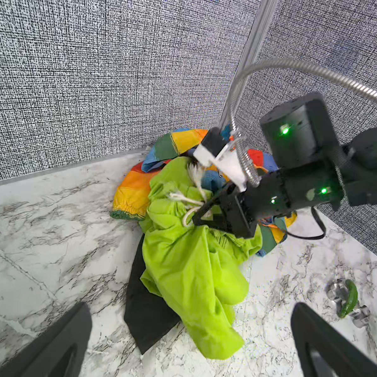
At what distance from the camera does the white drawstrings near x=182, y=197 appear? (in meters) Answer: Around 0.350m.
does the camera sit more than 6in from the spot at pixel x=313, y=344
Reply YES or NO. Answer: NO
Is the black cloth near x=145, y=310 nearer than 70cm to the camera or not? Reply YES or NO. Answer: YES
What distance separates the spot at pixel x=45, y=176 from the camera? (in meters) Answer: I'd estimate 0.461m.
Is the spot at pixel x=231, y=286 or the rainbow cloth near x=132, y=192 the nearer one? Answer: The closer one is the spot at pixel x=231, y=286.
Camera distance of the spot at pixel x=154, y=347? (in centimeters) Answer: Roughly 29.9cm from the viewpoint.
